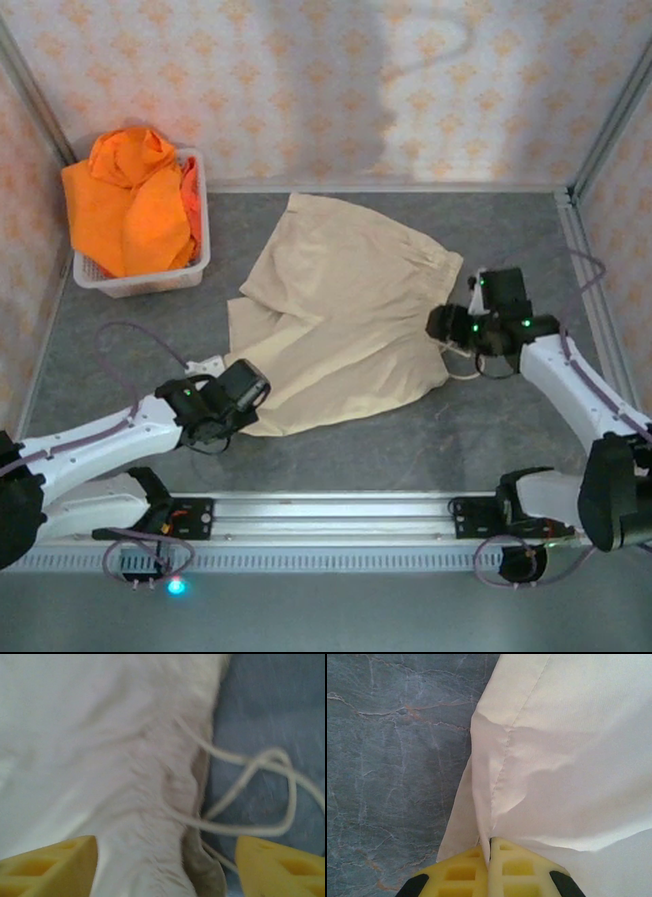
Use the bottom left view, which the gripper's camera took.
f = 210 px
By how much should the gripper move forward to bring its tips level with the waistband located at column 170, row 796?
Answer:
Around 7.2 cm forward.
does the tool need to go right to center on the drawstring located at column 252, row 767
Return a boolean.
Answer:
True
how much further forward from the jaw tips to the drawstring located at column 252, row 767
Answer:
Roughly 8.4 cm.
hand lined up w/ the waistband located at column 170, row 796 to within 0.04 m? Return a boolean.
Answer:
True
